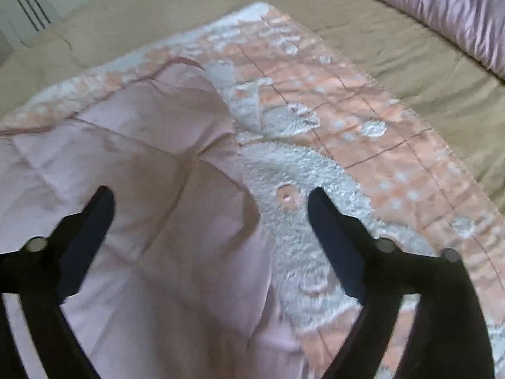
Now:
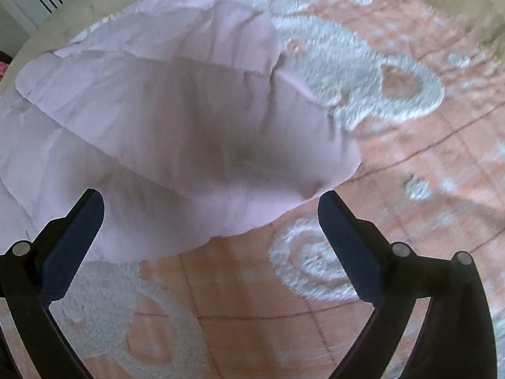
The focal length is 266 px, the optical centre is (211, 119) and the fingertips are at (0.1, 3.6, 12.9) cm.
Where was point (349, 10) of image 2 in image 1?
[355, 145]
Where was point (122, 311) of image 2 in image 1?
out of view
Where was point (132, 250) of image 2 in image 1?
out of view
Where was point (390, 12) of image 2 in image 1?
[403, 153]
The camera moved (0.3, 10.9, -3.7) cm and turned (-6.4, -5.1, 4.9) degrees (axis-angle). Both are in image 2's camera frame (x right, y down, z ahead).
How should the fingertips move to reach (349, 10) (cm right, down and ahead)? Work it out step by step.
Same point in image 1: (355, 145)
Lens distortion: too large to triangulate
Depth ≈ 24.8 cm
Right of the camera ≈ 15.3 cm
Down from the camera ≈ -12.1 cm
From the fingertips = (right, down, depth) - fingertips = (15.3, -12.1, 24.8) - (0.1, 3.6, 12.9) = (15.2, -15.7, 11.9) cm
If I closed now, would that point be between the fingertips? no
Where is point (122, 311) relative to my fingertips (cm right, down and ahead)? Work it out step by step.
Same point in image 1: out of view, so can't triangulate
Depth ≈ 14.2 cm
Right of the camera ≈ -6.2 cm
Down from the camera ≈ 13.4 cm
From the fingertips = (right, down, depth) - fingertips = (-6.2, 13.4, 14.2) - (0.1, 3.6, 12.9) = (-6.3, 9.8, 1.3) cm
If I closed now, would that point be between the fingertips? no
